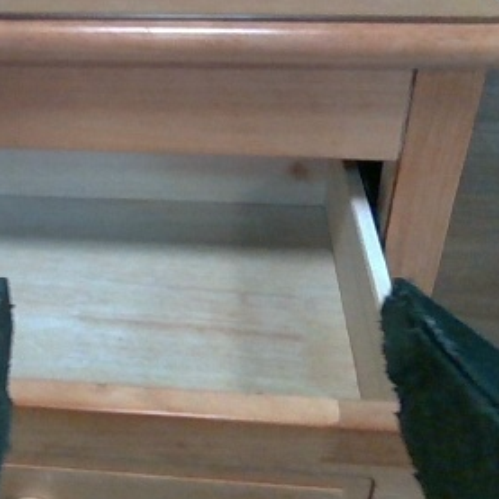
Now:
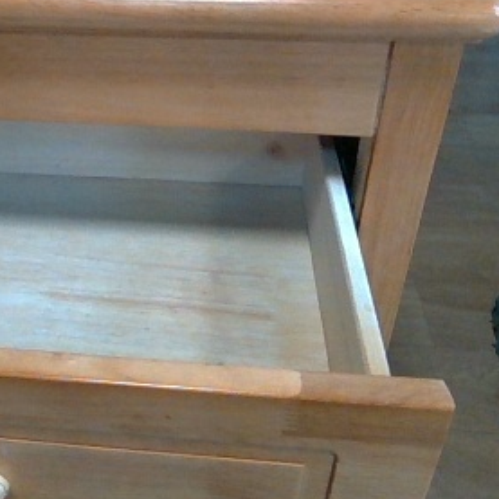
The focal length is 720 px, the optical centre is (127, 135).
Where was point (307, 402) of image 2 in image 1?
[345, 430]
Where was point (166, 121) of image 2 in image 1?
[194, 148]
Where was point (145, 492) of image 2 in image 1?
out of view
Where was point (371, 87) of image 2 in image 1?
[395, 113]
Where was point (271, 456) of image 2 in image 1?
[310, 482]
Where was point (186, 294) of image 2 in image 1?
[215, 316]
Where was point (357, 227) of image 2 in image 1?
[383, 248]
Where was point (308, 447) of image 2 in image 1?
[347, 473]
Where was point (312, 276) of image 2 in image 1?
[338, 296]
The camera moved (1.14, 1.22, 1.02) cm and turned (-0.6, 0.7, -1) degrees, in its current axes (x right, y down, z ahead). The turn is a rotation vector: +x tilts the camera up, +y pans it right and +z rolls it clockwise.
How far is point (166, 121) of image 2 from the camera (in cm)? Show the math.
In image 1: (194, 148)
Lens distortion: small
Corrected for the turn = (194, 148) rotated by (0.6, -0.7, 1) degrees = (185, 142)
Disparity in y = 142 - 121 = 21 px
Pixels from centre = 142 - 135 = 7 px
Depth = (focal length * move down - pixels from centre * move ahead) / disparity = (720 * 1.22 - 7 * 1.02) / 21 = (878.4 - 7.14) / 21 = 871.26 / 21 = 41.5 cm
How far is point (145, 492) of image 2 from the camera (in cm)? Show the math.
In image 1: out of view, so can't triangulate
Depth ≈ 30.3 cm
